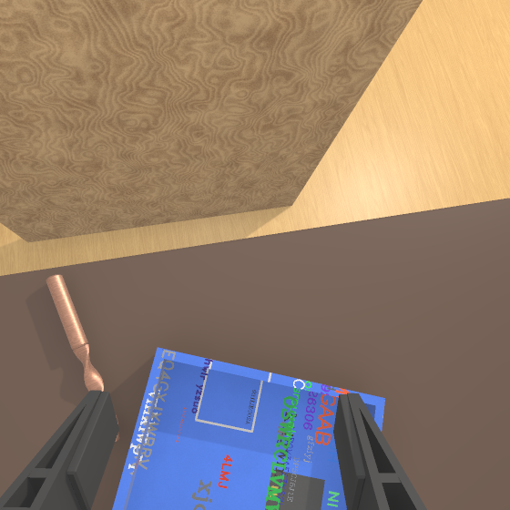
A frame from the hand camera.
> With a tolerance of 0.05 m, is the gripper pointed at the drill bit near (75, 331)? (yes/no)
no
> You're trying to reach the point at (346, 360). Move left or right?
right
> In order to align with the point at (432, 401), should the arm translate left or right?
right
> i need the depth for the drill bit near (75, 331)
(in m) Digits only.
0.226
